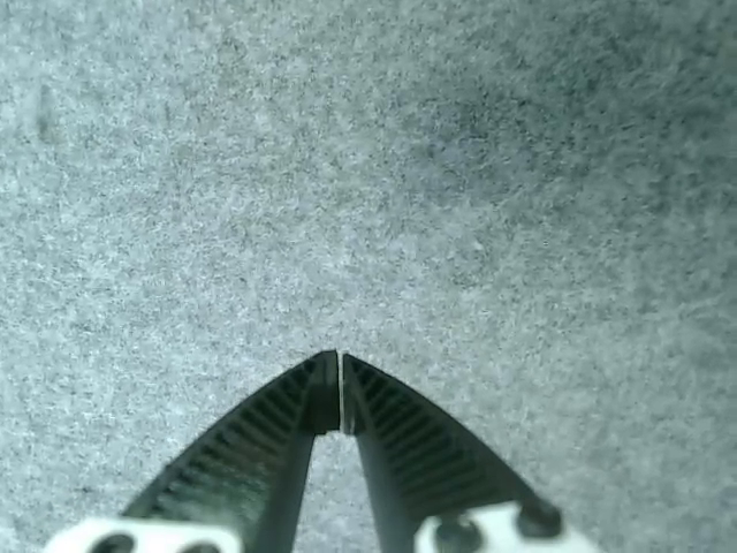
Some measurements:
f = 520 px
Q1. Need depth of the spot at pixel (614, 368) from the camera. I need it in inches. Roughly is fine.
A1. The depth is 8 in.

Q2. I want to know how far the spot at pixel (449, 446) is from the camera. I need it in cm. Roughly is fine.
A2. I'd say 10 cm.

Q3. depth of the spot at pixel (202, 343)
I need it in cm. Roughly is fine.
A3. The spot at pixel (202, 343) sits about 21 cm away.

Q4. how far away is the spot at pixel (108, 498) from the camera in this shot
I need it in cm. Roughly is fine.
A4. It's about 24 cm away.

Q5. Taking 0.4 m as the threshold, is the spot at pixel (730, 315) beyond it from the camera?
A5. no

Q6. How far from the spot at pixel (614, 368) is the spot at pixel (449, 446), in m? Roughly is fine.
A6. Estimated: 0.12 m.

